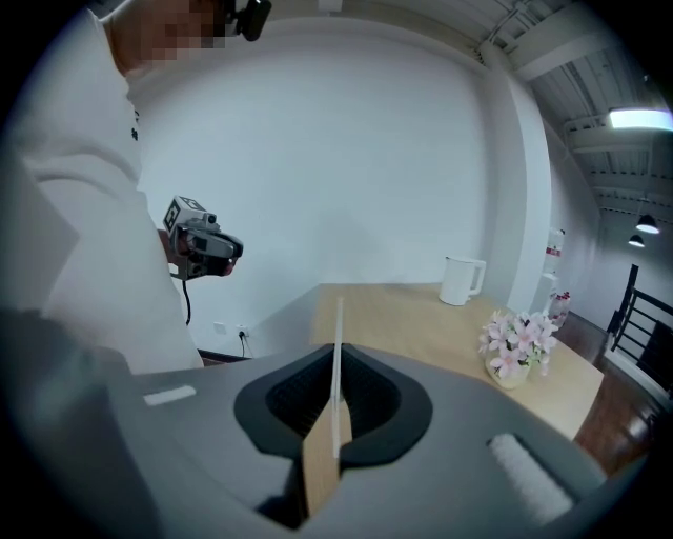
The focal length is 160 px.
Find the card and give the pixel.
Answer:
(338, 347)

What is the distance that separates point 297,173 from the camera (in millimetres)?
771

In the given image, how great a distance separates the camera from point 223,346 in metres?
1.042

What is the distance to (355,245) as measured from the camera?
2.906 feet

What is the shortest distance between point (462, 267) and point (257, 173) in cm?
115.8

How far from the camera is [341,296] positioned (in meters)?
0.782

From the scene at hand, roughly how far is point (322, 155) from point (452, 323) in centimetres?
100.8

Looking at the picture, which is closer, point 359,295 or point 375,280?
point 359,295

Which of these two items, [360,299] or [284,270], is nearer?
[360,299]

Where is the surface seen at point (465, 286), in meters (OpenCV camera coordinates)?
(0.597, 0.092, 0.630)

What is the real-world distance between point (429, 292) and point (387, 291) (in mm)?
248

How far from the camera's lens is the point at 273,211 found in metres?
0.819

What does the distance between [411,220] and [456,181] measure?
1.393ft

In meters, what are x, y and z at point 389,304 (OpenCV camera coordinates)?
(0.235, 0.172, 0.699)

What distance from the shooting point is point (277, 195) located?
2.616 feet

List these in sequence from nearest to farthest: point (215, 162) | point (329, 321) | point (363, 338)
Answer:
point (363, 338)
point (329, 321)
point (215, 162)

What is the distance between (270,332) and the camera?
101.4cm

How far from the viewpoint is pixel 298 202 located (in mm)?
814
